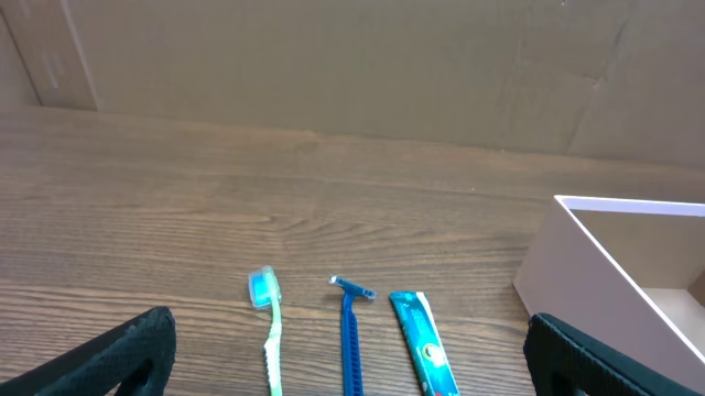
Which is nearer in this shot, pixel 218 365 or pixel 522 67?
pixel 218 365

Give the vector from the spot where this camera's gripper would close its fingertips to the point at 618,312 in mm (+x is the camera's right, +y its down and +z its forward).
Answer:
(170, 39, 131)

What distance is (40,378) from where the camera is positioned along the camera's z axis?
0.059 meters

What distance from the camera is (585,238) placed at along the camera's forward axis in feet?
0.860

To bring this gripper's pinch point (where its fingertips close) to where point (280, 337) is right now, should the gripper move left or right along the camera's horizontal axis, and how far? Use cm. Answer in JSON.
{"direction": "left", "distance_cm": 5.6}

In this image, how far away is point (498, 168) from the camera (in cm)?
55.5

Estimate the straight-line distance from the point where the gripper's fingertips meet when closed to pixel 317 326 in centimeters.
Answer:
20.5

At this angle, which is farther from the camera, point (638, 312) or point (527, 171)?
point (527, 171)

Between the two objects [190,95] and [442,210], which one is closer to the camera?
[442,210]

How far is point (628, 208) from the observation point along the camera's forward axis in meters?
0.302

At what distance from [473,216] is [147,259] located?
357 millimetres

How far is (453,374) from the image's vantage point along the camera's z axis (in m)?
0.262

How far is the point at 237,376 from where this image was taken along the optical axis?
245 mm

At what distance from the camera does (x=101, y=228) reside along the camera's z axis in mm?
359

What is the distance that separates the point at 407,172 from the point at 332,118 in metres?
0.166

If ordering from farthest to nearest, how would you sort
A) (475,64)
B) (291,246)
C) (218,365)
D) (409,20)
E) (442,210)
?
(475,64) > (409,20) > (442,210) > (291,246) > (218,365)

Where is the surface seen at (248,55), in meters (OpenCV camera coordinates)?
(-0.160, -0.219, 0.541)

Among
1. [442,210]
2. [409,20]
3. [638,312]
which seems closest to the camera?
[638,312]

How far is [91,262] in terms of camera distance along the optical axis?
0.320 metres

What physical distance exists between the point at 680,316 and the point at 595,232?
122mm

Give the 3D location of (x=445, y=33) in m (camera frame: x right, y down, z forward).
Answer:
(0.134, -0.243, 0.522)

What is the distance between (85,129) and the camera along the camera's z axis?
1.770 ft

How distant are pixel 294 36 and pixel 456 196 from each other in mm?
329

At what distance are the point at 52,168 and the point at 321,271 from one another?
0.376m

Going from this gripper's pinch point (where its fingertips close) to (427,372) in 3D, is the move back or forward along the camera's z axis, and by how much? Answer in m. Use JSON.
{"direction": "forward", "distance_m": 0.150}

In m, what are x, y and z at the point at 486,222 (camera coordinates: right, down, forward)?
(0.159, 0.028, 0.430)

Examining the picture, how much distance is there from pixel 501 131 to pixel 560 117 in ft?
0.313
